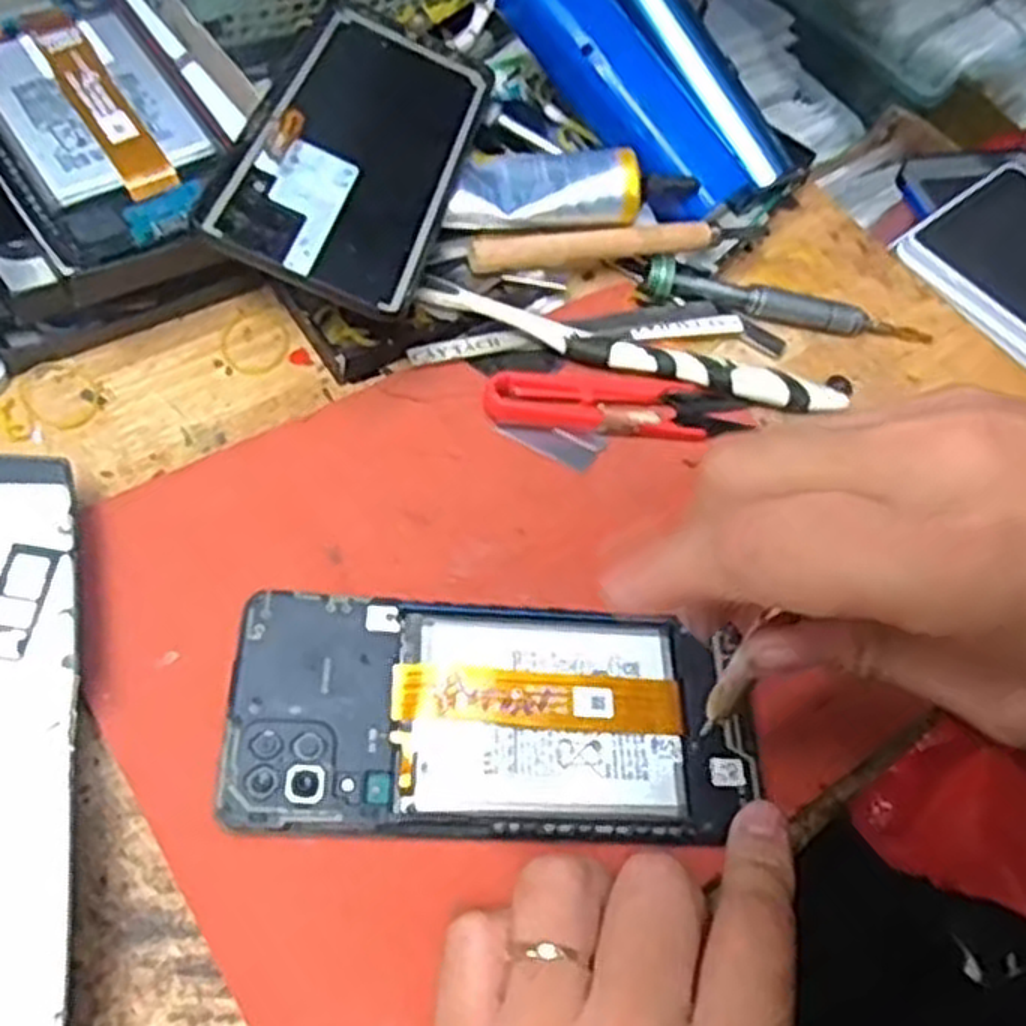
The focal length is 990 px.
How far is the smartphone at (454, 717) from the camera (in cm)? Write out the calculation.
Edges: (226, 710), (755, 738)
Real span across the view ≈ 16.1 cm
Span in pixels = √((755 - 226)² + (738 - 710)²) = 530 px
Depth = focal length · real span / span in pixels = 990 · 16.1 / 530 = 30.1 cm
